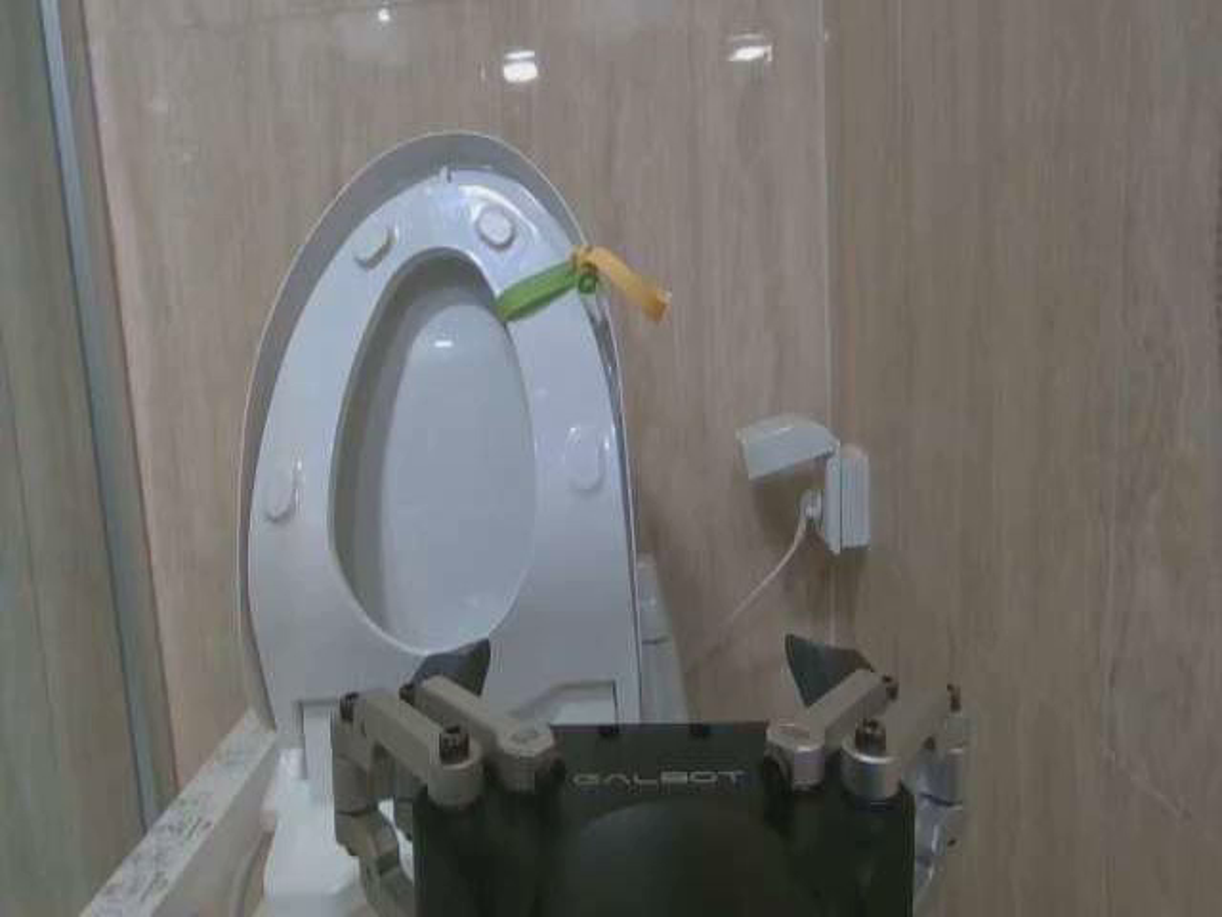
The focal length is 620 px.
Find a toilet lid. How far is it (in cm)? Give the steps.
Position in the image: (434, 491)
Edge pixels: (243, 447), (620, 412)
Apparent size = √((620 − 243)² + (447 − 412)²) = 379 px
Physical size ≈ 36.9 cm
Distance = focal length × physical size / apparent size = 620 × 36.9 / 379 = 60.4 cm
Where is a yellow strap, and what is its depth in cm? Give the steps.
Position in the image: (596, 258)
Edge pixels: (575, 249), (664, 308)
Apparent size = √((664 − 575)² + (308 − 249)²) = 107 px
Physical size ≈ 9.7 cm
Distance = focal length × physical size / apparent size = 620 × 9.7 / 107 = 56.2 cm
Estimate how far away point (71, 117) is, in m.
0.860
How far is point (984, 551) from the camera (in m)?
0.528
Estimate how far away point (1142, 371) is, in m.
0.353
